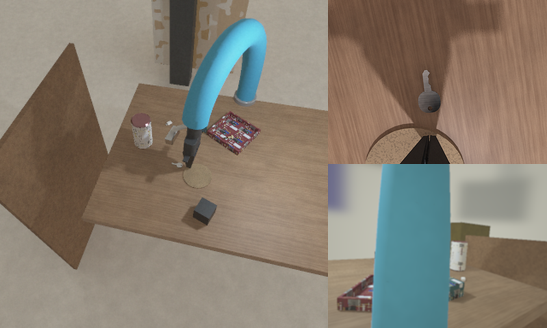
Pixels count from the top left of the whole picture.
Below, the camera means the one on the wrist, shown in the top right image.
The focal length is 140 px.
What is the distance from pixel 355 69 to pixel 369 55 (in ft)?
0.06

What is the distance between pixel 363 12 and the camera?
0.381 feet

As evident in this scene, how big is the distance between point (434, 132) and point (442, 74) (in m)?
0.05

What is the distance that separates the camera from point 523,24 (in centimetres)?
11.3

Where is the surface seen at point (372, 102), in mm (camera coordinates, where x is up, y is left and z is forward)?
(-19, 60, 125)

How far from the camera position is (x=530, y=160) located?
12.6 centimetres

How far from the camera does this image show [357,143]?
0.13 metres

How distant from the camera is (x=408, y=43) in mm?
118

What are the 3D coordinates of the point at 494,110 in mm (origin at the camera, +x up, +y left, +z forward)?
(-25, -51, 122)

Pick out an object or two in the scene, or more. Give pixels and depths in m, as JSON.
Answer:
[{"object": "key", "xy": [428, 96], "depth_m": 0.119}]

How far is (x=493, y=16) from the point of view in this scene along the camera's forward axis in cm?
11.3

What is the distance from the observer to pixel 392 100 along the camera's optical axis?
0.12 m

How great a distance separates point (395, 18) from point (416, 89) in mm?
63

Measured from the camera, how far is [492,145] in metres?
0.13
